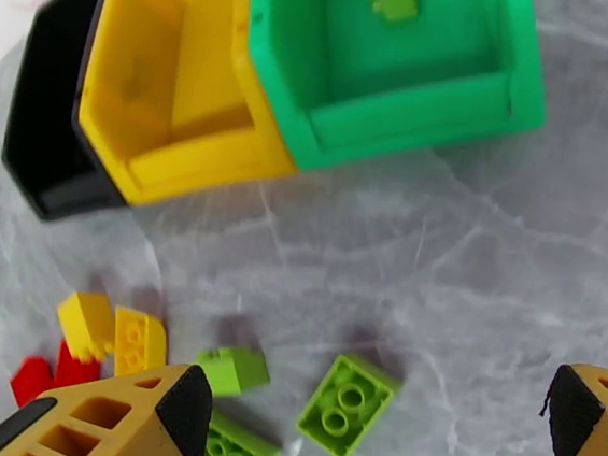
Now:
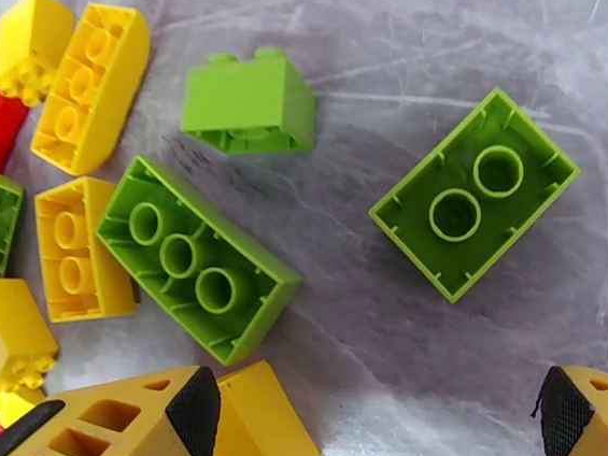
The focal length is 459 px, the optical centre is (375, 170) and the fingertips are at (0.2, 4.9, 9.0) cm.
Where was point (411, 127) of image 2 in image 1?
[316, 364]
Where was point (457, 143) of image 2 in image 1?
[329, 384]
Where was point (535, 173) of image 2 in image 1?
[370, 397]
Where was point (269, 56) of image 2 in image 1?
[225, 355]
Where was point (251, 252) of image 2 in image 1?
[248, 445]
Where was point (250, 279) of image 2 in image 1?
out of view
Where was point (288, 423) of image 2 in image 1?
out of view
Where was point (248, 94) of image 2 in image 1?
[221, 377]
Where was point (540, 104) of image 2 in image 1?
[386, 336]
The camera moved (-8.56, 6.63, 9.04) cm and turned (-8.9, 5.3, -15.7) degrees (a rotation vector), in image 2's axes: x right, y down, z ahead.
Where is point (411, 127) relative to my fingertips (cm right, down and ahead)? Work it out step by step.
Match in image 1: (316, 364)
Lens distortion: too large to triangulate
Estimated depth ~ 14.2 cm
Right of the camera = (x - centre x) * depth / focal length = (411 - 375) * 14.2 / 459 = 1.1 cm
Down from the camera = (y - centre y) * depth / focal length = (127 - 170) * 14.2 / 459 = -1.3 cm
From the fingertips = (right, down, depth) - fingertips = (1.1, -1.3, 14.2) - (0.2, 4.9, 9.0) = (0.9, -6.2, 5.2) cm
Between the fingers? no
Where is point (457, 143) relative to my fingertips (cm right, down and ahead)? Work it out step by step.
Match in image 1: (329, 384)
Lens distortion: too large to triangulate
Estimated depth ~ 12.1 cm
Right of the camera = (x - centre x) * depth / focal length = (457 - 375) * 12.1 / 459 = 2.2 cm
Down from the camera = (y - centre y) * depth / focal length = (143 - 170) * 12.1 / 459 = -0.7 cm
From the fingertips = (right, down, depth) - fingertips = (2.2, -0.7, 12.1) - (0.2, 4.9, 9.0) = (2.0, -5.6, 3.1) cm
Between the fingers? no
